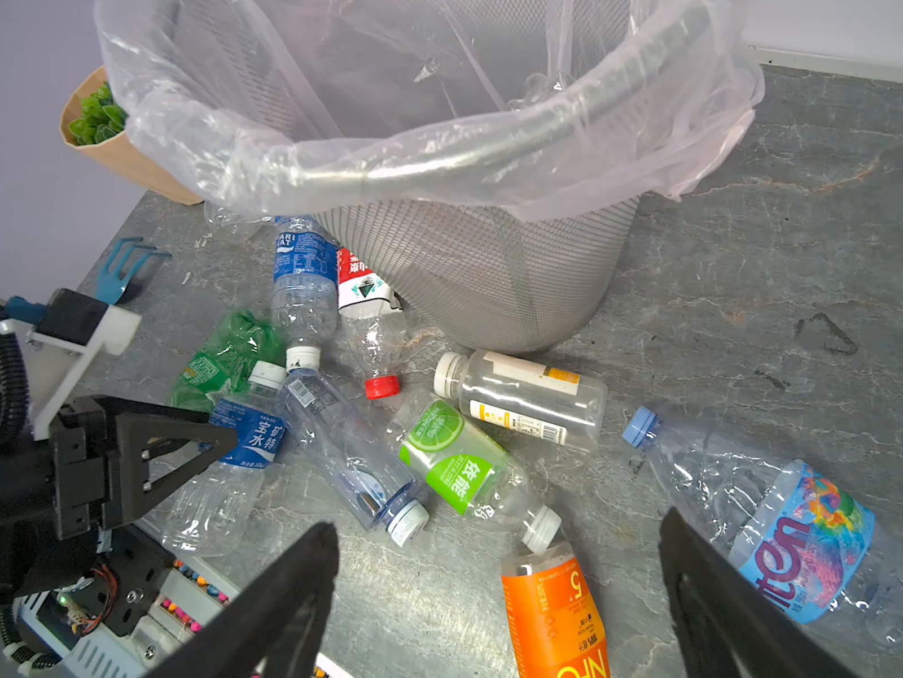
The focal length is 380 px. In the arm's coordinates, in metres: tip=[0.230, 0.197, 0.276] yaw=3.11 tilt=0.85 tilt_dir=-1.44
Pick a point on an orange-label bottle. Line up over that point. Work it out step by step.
Orange-label bottle: pixel (555, 622)
Spot straight below the gripper: (549, 501)
Gap right in the picture: about 0.002 m
Gap up in the picture: about -0.070 m
Picture right, in the arm's axes = (cos(yaw), sin(yaw)) = (cos(3.11), sin(3.11)) = (-1.000, 0.032)
Picture up, in the arm's axes = (-sin(yaw), cos(yaw)) = (-0.032, -1.000)
Move = gap right * picture right + gap up * picture up = 0.002 * (-1.000, 0.032) + (-0.070) * (-0.032, -1.000) = (0.000, 0.070) m
Goal = tip + move = (0.230, 0.197) + (0.000, 0.070) = (0.230, 0.267) m
Length of the move = sqrt(0.000^2 + 0.070^2) = 0.070 m
Lined up to begin with (within 0.02 m)? 0.070 >= 0.02, so no
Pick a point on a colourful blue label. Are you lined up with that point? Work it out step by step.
Colourful blue label: pixel (803, 563)
Spot straight below the gripper: (549, 501)
Gap right in the picture: about 0.170 m
Gap up in the picture: about -0.035 m
Picture right, in the arm's axes = (cos(yaw), sin(yaw)) = (cos(3.11), sin(3.11)) = (-1.000, 0.032)
Picture up, in the arm's axes = (-sin(yaw), cos(yaw)) = (-0.032, -1.000)
Move = gap right * picture right + gap up * picture up = 0.170 * (-1.000, 0.032) + (-0.035) * (-0.032, -1.000) = (-0.169, 0.040) m
Goal = tip + move = (0.230, 0.197) + (-0.169, 0.040) = (0.061, 0.237) m
Length of the move = sqrt((-0.169)^2 + 0.040^2) = 0.174 m
Lined up (within 0.02 m)? 0.174 >= 0.02, so no
